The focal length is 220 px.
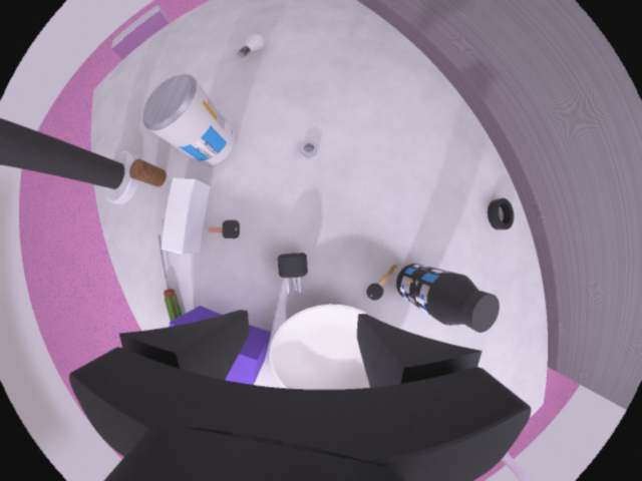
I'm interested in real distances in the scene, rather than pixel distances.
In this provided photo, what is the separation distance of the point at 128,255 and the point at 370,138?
409 mm

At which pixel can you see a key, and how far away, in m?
(378, 288), 0.256 m

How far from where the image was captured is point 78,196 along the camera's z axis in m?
1.034

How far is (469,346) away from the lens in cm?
26.1

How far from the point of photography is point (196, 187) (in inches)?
8.75

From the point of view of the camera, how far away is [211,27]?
25.7 centimetres

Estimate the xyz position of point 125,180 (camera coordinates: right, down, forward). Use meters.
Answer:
(-0.308, -0.094, 0.236)

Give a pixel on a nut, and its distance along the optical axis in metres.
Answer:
(309,144), 0.253 metres

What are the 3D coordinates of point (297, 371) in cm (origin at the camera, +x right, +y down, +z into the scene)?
(-3.1, 17.0, 24.6)

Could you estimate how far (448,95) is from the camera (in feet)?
0.858

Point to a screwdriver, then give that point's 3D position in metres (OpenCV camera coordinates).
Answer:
(170,294), at (-0.206, 0.073, 0.241)

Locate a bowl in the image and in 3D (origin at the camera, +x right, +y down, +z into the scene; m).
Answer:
[319, 350], at (-0.002, 0.141, 0.255)

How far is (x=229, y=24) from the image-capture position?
0.258 metres

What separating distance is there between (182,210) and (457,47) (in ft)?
1.955

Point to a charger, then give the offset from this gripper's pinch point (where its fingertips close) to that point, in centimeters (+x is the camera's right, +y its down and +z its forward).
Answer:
(293,268), offset (-1.6, -2.5, 9.2)

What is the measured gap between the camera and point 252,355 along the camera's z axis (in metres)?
0.191

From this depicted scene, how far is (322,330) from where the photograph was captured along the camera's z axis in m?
0.255

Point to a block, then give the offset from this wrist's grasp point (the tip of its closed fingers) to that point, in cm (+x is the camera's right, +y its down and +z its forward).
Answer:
(185, 215), offset (-14.3, -8.2, 8.3)

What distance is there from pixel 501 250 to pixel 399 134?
9.41 inches

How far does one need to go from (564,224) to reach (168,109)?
0.672m
